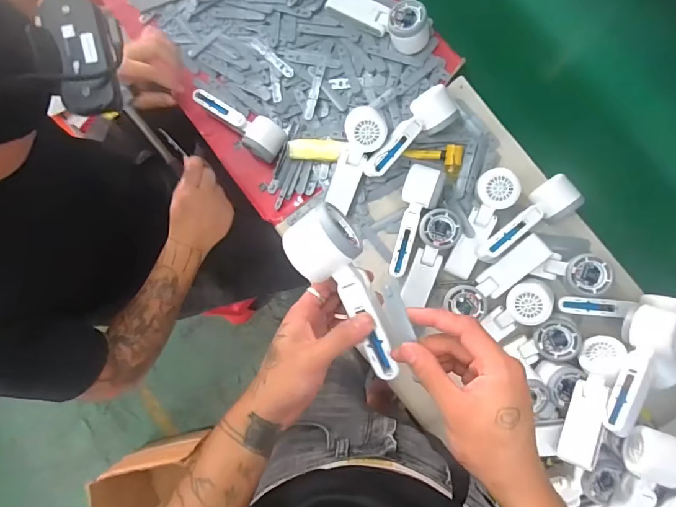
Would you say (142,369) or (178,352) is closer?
(142,369)

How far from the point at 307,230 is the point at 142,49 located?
1.535 feet

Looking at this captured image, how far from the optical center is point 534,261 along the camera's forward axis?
23.53 inches

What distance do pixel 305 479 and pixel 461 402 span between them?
19.0cm

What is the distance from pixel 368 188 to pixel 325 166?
0.078m

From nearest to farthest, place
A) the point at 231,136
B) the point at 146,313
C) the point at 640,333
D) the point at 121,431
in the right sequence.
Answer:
the point at 640,333 < the point at 146,313 < the point at 231,136 < the point at 121,431

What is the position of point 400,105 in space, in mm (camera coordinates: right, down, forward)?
(98, -232, 671)

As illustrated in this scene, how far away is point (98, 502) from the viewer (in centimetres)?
121.8

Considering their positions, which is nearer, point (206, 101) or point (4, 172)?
point (4, 172)

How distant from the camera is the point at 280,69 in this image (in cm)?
69.9

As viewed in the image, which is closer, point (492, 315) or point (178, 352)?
point (492, 315)

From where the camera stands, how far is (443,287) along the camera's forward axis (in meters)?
0.656

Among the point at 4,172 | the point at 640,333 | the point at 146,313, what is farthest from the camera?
the point at 146,313

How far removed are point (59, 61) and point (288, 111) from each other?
36.5cm

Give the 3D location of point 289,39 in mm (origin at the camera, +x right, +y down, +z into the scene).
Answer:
(-79, -349, 702)

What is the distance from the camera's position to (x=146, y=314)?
0.629 m

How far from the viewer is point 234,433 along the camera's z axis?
1.219 feet

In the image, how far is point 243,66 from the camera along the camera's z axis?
2.359 feet

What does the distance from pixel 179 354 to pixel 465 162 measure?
128.3 cm

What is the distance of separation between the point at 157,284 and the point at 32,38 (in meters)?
0.354

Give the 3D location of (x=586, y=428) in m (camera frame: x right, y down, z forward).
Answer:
(0.309, 0.218, 0.534)

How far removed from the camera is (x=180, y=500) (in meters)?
0.354

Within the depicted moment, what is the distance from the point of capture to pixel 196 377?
62.42 inches
